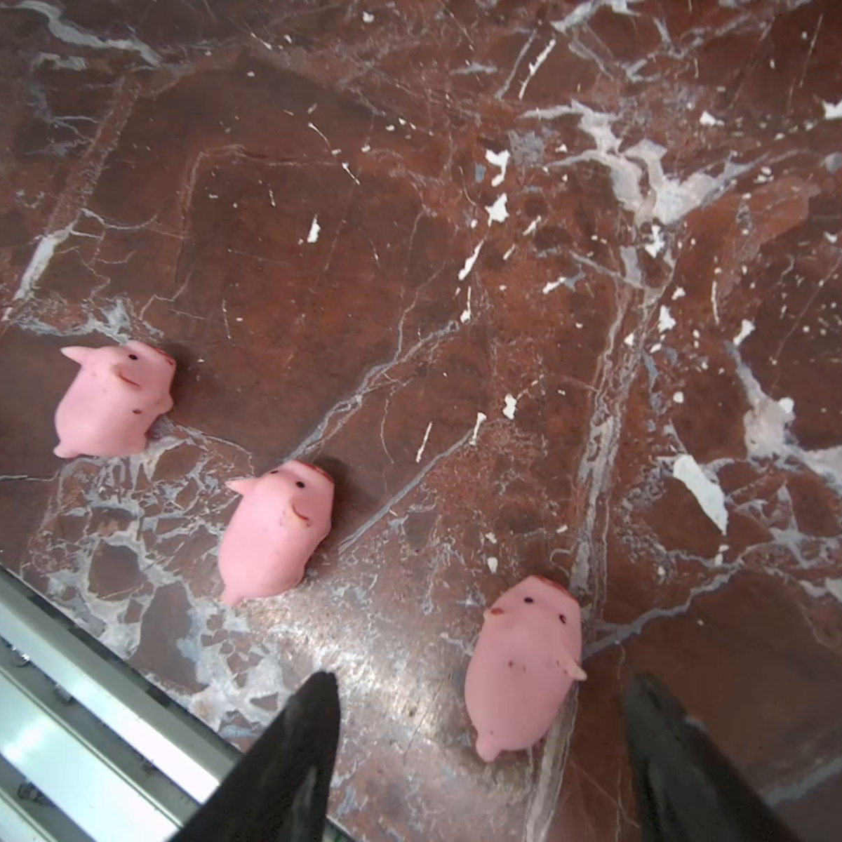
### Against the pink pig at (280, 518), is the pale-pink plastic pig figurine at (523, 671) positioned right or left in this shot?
right

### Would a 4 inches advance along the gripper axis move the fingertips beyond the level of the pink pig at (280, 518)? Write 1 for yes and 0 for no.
1

